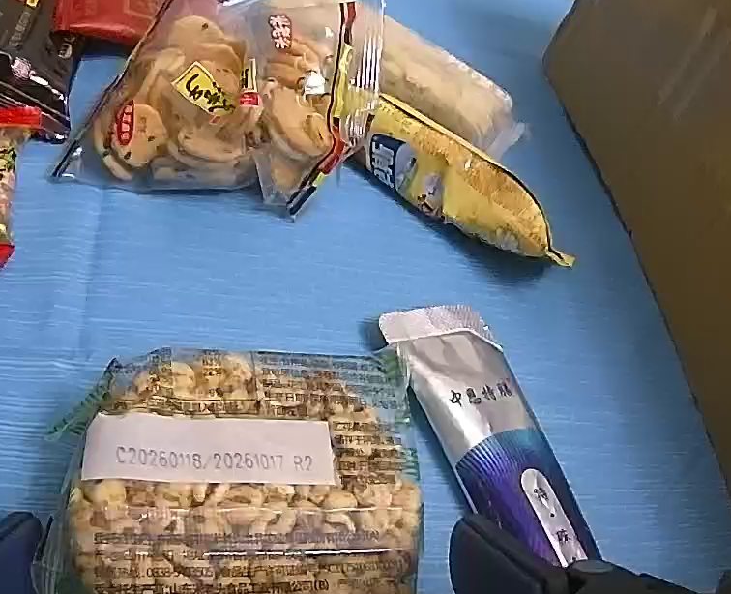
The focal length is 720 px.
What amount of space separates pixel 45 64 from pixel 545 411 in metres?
0.215

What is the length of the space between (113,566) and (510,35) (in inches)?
14.30

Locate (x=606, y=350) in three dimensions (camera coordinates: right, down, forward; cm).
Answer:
(9.0, 1.8, 25.6)

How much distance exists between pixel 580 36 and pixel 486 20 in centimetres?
7.1

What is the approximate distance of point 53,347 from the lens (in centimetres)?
18.5

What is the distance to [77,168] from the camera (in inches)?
8.88

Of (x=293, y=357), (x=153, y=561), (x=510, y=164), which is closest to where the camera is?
(x=153, y=561)

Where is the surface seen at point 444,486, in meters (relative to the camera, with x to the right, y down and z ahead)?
(0.023, 0.053, 0.198)

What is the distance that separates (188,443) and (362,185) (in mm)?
149

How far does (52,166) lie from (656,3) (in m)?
0.263

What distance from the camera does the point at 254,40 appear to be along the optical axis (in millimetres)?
228

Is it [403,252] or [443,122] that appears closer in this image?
[403,252]

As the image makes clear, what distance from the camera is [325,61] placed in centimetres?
23.1

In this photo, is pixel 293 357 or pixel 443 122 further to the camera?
pixel 443 122

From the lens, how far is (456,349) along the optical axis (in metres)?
0.219

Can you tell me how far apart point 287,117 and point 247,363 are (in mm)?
94

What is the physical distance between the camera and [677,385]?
25.9 centimetres

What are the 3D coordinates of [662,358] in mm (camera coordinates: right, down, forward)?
(118, 22, 265)

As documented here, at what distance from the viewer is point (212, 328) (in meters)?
0.206

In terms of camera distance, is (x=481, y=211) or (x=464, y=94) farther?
(x=464, y=94)

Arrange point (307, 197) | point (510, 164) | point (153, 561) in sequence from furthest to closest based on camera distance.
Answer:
1. point (510, 164)
2. point (307, 197)
3. point (153, 561)

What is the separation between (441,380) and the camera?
8.20 inches

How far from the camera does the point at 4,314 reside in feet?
0.612
